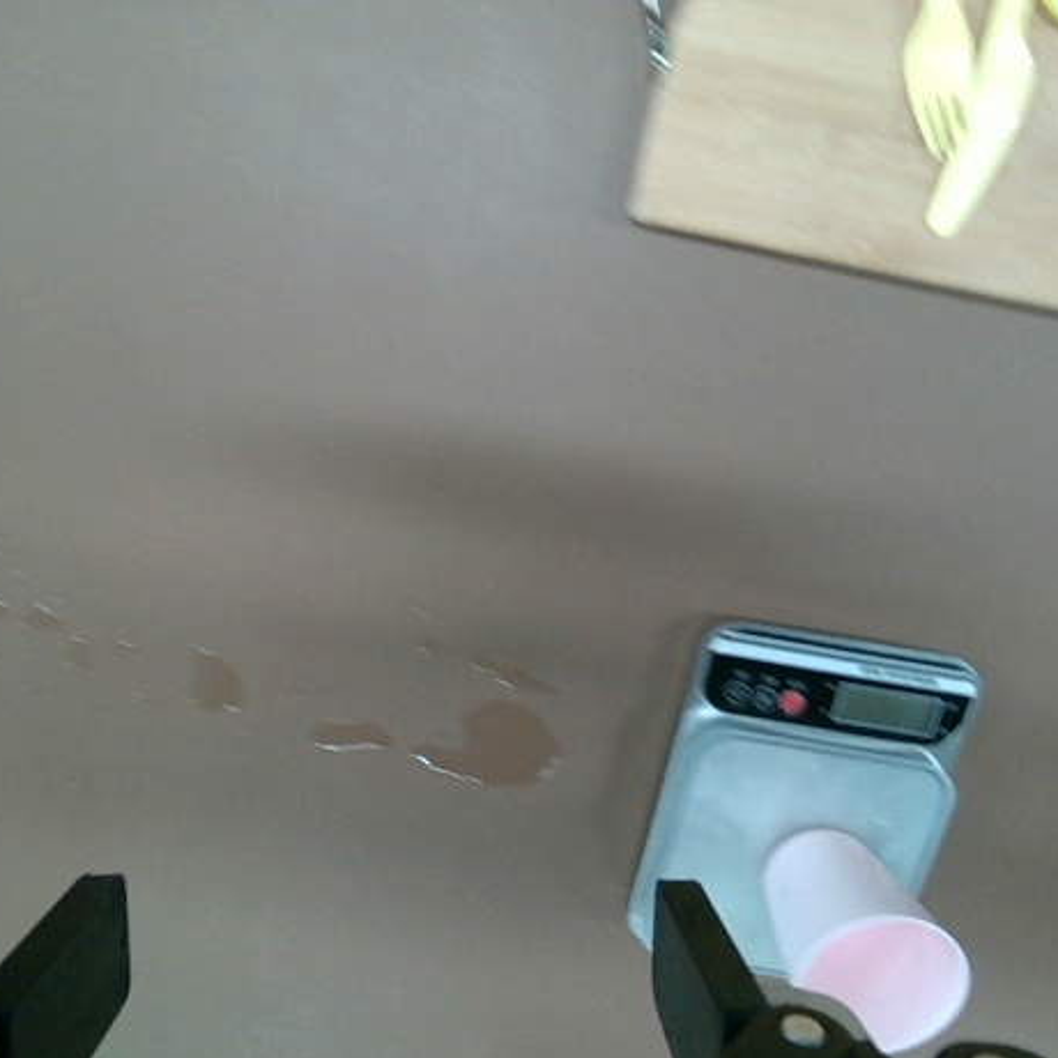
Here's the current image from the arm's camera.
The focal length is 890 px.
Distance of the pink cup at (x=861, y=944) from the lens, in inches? The depth is 15.8 inches.
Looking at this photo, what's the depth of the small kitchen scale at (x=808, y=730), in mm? Looks like 464 millimeters.
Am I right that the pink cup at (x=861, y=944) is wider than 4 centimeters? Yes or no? yes
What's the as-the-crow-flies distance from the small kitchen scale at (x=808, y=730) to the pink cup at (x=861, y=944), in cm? Roughly 10.6 centimeters.
